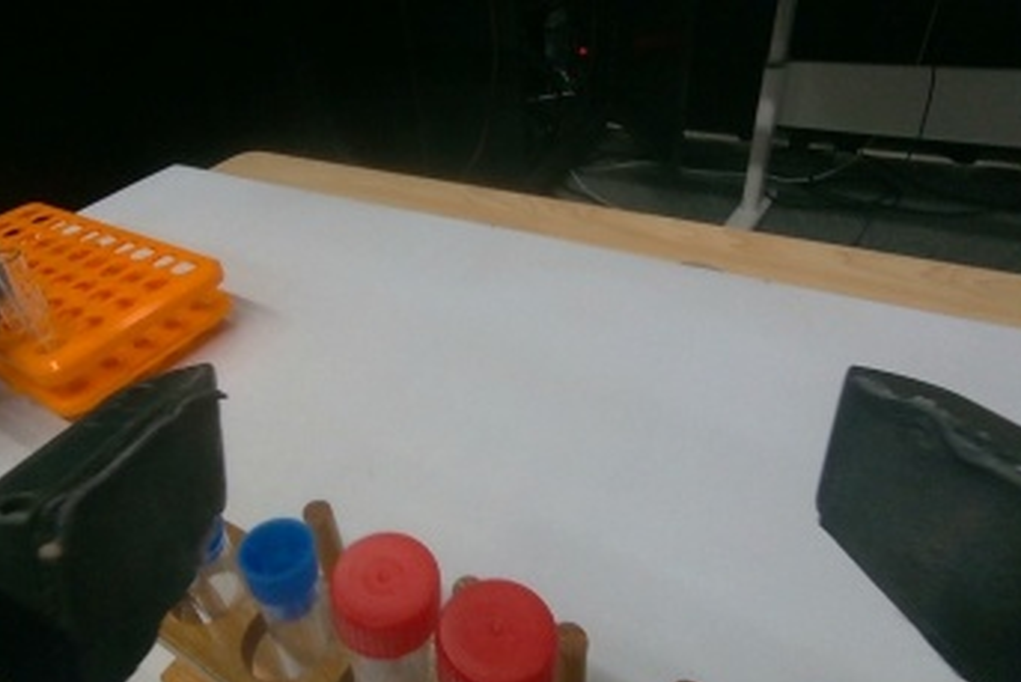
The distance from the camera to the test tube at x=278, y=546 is 13.8 centimeters.
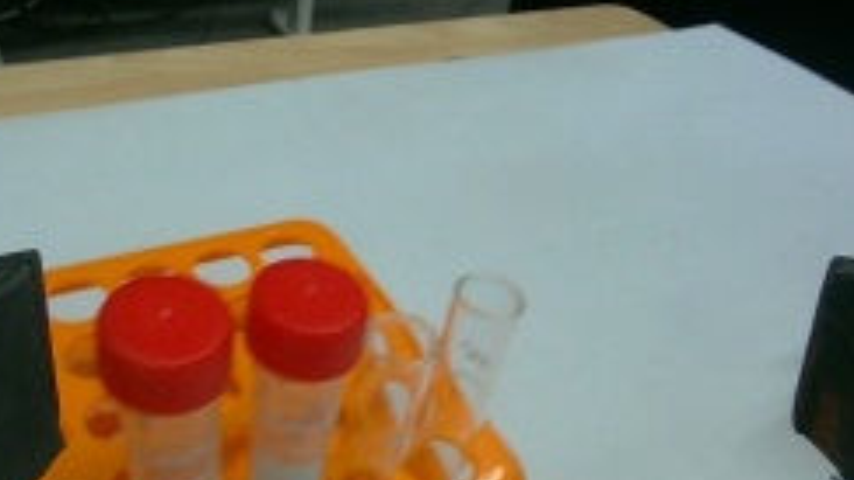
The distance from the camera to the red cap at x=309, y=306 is 12.5 centimeters.
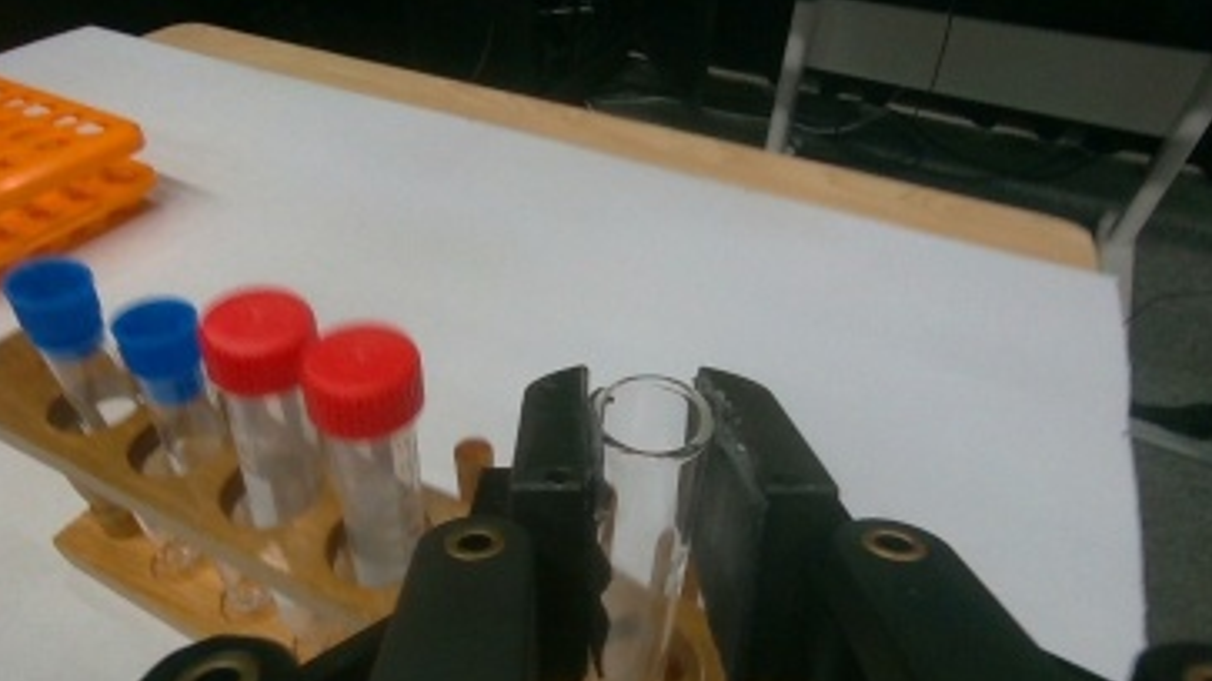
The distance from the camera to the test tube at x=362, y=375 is 12.2 centimeters.
